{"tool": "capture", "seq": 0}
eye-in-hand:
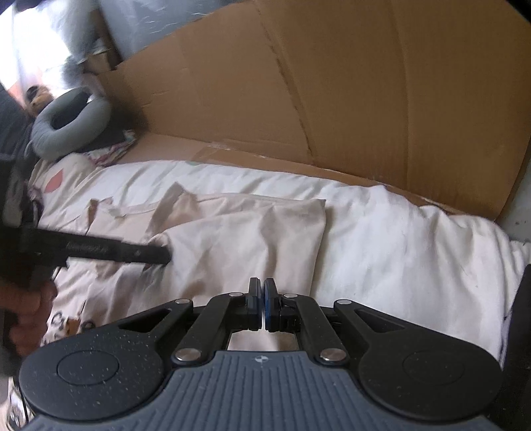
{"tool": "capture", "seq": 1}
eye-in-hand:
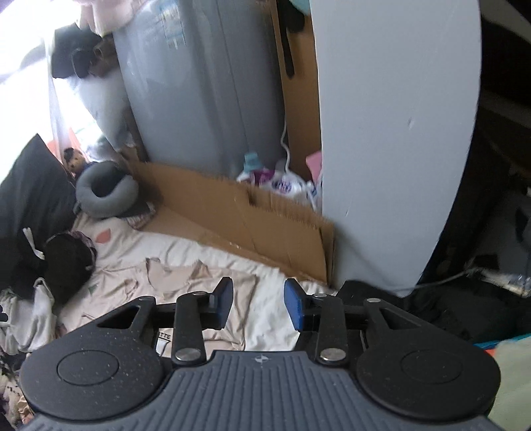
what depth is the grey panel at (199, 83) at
55.7 centimetres
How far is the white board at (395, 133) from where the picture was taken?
31.6 centimetres
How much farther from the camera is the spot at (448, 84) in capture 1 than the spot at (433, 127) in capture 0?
6.4 centimetres
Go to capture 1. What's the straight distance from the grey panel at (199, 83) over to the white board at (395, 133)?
49.7 centimetres
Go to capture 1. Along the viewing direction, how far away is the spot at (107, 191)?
88.1 centimetres
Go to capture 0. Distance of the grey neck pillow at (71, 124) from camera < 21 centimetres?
nope
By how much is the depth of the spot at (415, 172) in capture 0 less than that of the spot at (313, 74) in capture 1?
39.1 centimetres
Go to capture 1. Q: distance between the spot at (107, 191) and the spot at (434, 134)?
109.1 centimetres
